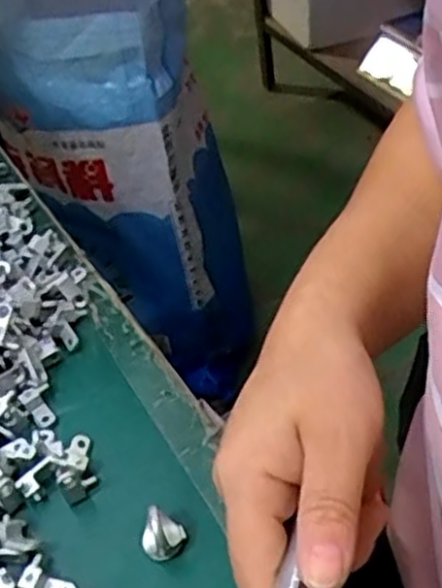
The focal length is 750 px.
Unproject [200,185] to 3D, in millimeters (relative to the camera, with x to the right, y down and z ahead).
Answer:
(-30, -163, 1137)

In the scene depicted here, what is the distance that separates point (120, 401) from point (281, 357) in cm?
14.9

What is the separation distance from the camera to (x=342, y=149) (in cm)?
161.4

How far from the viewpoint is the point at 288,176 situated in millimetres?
1630

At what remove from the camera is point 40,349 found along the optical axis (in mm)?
430

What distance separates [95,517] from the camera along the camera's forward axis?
0.360 m

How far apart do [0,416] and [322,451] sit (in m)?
0.197

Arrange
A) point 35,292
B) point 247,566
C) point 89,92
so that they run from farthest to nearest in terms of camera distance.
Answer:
point 89,92
point 35,292
point 247,566

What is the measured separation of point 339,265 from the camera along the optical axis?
31.5cm

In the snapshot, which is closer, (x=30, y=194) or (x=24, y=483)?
(x=24, y=483)

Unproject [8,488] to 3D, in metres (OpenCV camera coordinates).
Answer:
(-0.100, 0.092, 0.358)

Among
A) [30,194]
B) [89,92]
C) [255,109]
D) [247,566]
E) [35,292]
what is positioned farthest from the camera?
[255,109]

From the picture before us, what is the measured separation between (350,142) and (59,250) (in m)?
1.232

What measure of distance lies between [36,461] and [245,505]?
14.6 centimetres

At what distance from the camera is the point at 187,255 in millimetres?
1087

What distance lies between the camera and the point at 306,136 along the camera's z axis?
1.671m

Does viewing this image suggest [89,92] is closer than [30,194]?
No

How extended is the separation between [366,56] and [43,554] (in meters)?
1.327

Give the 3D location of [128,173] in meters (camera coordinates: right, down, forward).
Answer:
(-0.118, -0.155, 0.975)

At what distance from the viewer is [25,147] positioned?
97.1 centimetres

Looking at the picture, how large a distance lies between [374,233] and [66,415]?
0.193m

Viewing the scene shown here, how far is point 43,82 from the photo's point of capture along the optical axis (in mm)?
855

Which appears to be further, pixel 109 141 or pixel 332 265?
pixel 109 141
